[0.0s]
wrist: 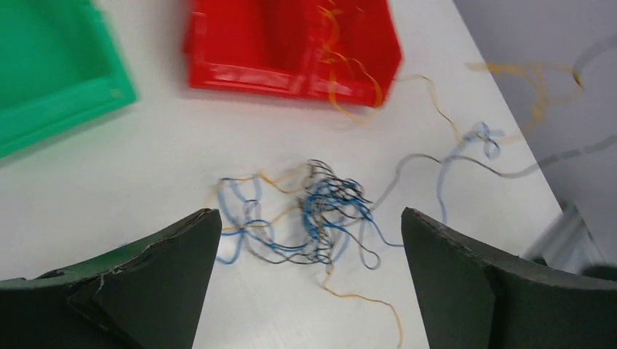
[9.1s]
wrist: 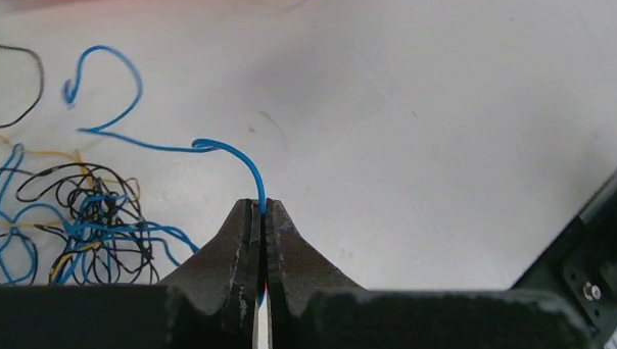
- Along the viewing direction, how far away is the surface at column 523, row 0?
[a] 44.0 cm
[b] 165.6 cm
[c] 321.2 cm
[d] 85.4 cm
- a
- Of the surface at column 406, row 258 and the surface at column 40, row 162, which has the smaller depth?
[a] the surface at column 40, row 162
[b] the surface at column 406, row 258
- a
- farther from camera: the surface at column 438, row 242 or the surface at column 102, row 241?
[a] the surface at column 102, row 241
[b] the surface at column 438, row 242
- b
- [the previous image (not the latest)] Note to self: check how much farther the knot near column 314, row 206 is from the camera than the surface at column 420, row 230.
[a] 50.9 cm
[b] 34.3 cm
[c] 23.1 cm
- c
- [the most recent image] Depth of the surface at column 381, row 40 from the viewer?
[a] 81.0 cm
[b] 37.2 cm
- b
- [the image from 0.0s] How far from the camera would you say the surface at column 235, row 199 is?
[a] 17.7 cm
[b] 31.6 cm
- b
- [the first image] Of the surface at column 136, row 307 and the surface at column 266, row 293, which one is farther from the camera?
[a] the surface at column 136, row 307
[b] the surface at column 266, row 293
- b
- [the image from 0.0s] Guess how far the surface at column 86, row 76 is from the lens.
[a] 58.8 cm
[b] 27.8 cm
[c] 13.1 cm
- b
